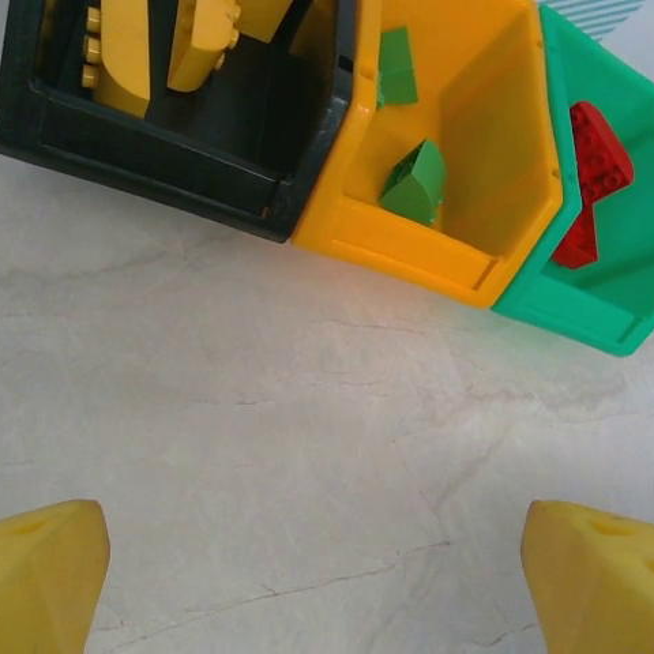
<question>If the robot kept only the right half of the image, would the part of the orange bin @ [480, 108] still be visible?</question>
<answer>yes</answer>
<question>Which way should the gripper drift, right or left, to steer clear of the orange bin @ [480, 108]?</question>
<answer>left</answer>
